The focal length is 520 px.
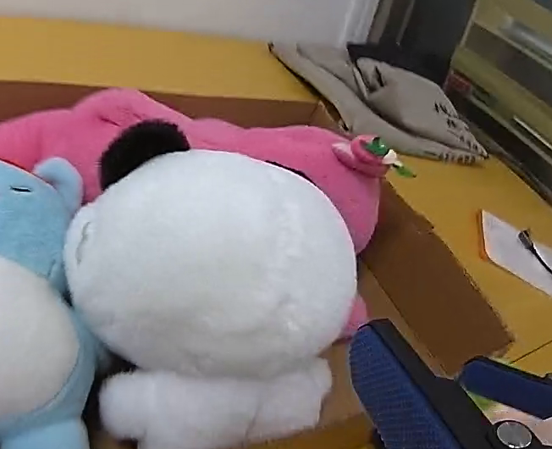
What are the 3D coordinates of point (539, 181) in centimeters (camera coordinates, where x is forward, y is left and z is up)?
(90.5, -51.2, 6.5)

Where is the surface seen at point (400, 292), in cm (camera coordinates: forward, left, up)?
(47.2, -11.7, -6.3)

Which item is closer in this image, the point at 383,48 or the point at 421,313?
the point at 421,313

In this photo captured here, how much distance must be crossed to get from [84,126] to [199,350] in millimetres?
198

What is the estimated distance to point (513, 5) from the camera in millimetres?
905

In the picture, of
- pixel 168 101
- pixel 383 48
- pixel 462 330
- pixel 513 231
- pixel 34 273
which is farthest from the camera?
pixel 383 48

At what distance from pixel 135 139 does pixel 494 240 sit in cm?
53.4

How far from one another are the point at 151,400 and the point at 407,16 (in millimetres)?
1115

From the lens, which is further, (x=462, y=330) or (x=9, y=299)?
(x=462, y=330)

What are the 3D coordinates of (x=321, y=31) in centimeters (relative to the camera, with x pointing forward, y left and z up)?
(109.9, -11.5, 41.7)

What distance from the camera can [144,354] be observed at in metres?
0.24

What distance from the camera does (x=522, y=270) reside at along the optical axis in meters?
0.62

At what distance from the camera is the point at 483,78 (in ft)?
3.26

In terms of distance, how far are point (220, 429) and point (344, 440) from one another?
0.09m

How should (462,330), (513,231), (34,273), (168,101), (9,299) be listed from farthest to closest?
(513,231), (168,101), (462,330), (34,273), (9,299)

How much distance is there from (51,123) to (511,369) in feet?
1.15

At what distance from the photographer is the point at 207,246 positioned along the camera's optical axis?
0.23 m

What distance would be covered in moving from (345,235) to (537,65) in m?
0.82

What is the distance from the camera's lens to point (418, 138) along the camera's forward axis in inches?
31.85

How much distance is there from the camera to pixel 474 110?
3.354ft

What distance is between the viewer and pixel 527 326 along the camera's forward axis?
53.8 centimetres

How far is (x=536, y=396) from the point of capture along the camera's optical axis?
222mm

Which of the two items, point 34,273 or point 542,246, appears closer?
point 34,273
